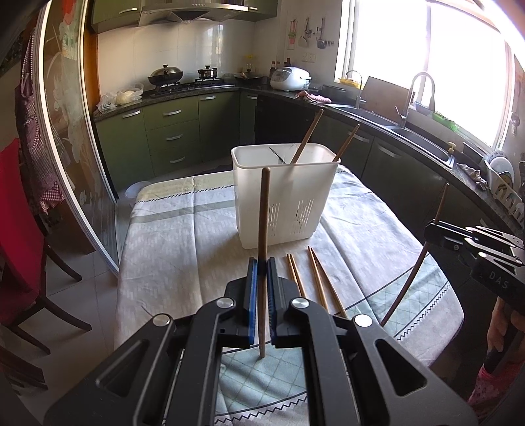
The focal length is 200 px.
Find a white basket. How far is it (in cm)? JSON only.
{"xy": [299, 187], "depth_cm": 26.6}
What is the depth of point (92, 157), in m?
0.979
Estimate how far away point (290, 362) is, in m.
0.201
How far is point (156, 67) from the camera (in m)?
1.386
